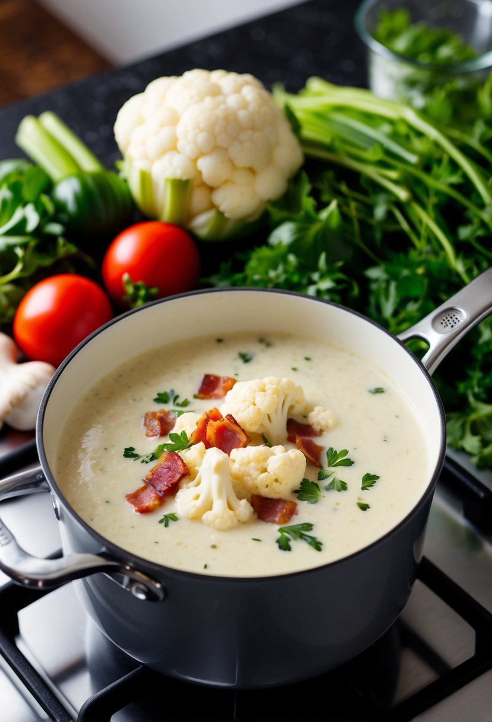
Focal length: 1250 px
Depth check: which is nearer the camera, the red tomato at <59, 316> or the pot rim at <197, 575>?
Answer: pot rim
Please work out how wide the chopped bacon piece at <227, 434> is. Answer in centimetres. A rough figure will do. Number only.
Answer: 2
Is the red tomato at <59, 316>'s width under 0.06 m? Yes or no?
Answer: No.
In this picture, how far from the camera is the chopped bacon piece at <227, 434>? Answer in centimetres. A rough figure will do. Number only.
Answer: 69
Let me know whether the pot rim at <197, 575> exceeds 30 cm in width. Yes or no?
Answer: No.
